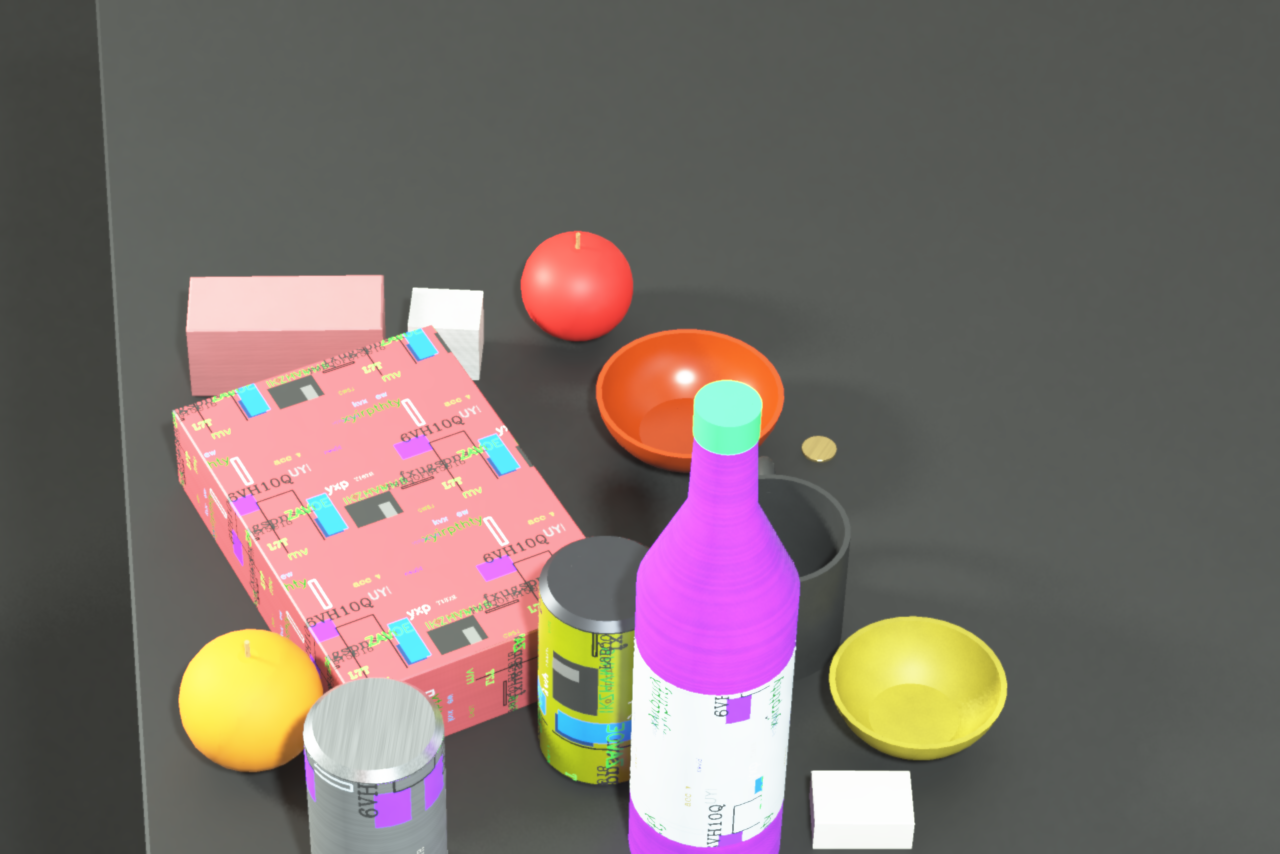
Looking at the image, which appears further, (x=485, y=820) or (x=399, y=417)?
(x=399, y=417)

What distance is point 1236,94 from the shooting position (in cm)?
220.5

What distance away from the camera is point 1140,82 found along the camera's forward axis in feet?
7.256

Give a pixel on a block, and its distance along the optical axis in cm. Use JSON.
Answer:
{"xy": [276, 325], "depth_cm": 195.4}

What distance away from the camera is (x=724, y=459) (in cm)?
155.7

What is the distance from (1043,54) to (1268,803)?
620mm

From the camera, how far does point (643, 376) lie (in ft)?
6.506

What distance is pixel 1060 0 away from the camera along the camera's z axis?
89.43 inches

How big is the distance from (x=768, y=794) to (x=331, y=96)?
2.191ft

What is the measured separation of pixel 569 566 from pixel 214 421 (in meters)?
0.265

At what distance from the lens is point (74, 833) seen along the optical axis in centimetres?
276.0

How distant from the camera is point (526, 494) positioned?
185.7 centimetres

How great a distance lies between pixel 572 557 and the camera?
1732 mm

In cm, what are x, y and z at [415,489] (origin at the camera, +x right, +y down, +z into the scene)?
(-11.9, 3.3, 185.8)

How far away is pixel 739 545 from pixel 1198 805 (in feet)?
1.108

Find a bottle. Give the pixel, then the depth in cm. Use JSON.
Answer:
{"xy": [714, 653], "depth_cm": 161.1}

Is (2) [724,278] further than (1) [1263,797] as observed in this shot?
Yes

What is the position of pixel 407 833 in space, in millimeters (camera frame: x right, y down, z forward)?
(-110, 192, 1661)

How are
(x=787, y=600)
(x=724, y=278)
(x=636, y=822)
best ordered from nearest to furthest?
(x=787, y=600)
(x=636, y=822)
(x=724, y=278)
